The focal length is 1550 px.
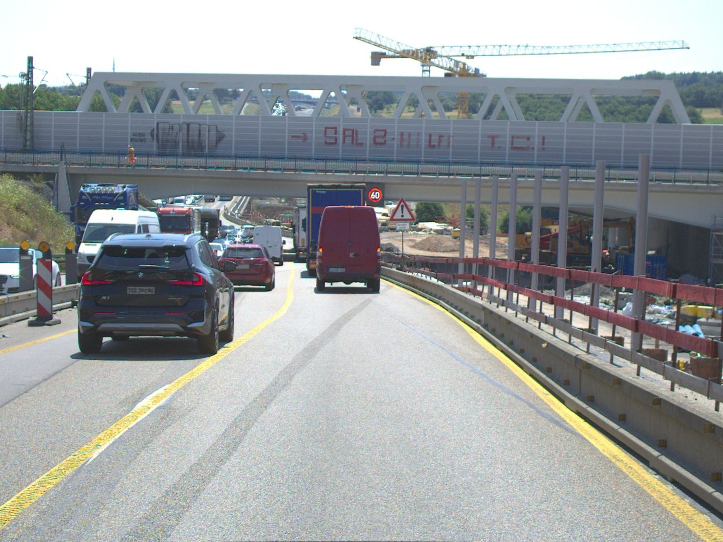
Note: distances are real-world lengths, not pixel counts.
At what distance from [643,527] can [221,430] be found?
4682 mm

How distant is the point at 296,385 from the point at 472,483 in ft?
21.1

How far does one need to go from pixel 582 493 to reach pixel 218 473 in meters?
2.35

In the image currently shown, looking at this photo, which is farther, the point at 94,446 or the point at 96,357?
the point at 96,357

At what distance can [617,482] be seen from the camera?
988 cm

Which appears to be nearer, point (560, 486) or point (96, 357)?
point (560, 486)

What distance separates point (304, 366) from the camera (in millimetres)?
18734

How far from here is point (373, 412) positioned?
45.2 feet

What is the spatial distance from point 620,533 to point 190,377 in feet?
30.3

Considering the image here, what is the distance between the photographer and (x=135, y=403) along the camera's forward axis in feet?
46.6

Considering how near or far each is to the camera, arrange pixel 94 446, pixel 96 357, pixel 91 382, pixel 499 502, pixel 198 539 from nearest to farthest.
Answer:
pixel 198 539, pixel 499 502, pixel 94 446, pixel 91 382, pixel 96 357

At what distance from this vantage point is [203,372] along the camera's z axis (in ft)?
57.9

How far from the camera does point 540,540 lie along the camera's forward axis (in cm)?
800

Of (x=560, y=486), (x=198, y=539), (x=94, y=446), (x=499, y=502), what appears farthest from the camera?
(x=94, y=446)

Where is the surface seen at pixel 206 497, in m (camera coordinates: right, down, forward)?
(-0.91, 1.33, 9.13)

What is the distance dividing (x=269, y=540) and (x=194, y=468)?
2.47m

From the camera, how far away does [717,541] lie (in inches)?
317

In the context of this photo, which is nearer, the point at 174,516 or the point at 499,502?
the point at 174,516

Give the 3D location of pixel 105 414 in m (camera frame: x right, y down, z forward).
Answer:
(-2.19, 1.22, 13.25)

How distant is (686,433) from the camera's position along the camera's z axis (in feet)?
32.9

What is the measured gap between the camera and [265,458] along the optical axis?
10724 mm

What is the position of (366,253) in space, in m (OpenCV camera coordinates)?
(0.14, -0.54, 46.69)

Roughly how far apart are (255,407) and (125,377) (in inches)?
127
